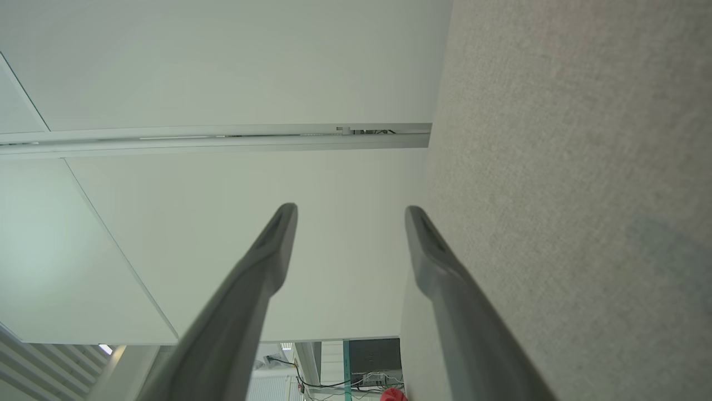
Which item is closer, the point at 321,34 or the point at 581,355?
the point at 581,355

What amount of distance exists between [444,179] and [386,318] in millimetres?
1027

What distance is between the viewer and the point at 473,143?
0.25m

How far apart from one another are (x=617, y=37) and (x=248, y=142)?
70.6cm

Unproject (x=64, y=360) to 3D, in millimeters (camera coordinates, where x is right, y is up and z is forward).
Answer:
(-2682, -1502, 2333)

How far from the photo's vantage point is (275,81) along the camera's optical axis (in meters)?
0.62

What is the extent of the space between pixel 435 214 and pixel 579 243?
0.712 ft

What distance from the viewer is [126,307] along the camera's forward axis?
1048 mm

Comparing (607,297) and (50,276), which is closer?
(607,297)

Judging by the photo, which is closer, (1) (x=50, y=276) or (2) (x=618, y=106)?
(2) (x=618, y=106)

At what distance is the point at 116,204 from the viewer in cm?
77.9

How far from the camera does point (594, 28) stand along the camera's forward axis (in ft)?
0.41

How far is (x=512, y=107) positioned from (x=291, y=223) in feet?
0.58

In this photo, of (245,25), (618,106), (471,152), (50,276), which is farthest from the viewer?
(50,276)

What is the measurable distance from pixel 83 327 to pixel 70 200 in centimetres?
73.0

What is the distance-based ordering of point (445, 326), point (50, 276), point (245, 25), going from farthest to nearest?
point (50, 276) → point (245, 25) → point (445, 326)

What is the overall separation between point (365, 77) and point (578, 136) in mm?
555

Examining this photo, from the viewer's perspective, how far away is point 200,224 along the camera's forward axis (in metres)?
0.84

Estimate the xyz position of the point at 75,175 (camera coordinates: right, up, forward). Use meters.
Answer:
(-0.769, 0.062, 0.719)

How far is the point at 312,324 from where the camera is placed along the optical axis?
3.917 ft

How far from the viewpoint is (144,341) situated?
116.3cm

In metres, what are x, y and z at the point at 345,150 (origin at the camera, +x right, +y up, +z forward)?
(-0.025, 0.126, 0.724)

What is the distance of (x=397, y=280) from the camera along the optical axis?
1045 mm
